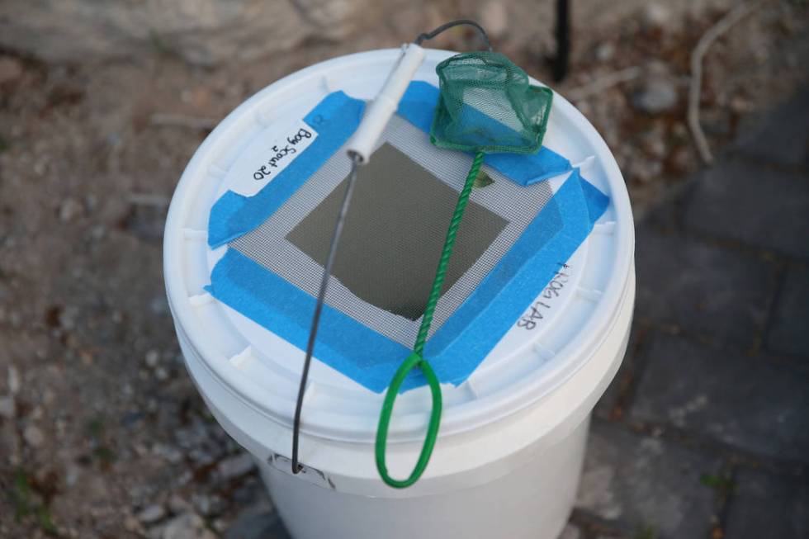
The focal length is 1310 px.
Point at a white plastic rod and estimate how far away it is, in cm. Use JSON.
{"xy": [385, 102], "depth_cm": 78.6}
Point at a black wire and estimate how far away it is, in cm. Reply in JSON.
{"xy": [319, 309], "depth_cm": 76.9}
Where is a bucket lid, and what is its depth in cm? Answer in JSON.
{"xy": [329, 390], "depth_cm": 81.9}
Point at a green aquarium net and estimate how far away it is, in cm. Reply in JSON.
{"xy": [478, 130], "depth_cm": 90.0}
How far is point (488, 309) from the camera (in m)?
0.84
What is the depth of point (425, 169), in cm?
91.0
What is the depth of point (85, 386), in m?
1.20
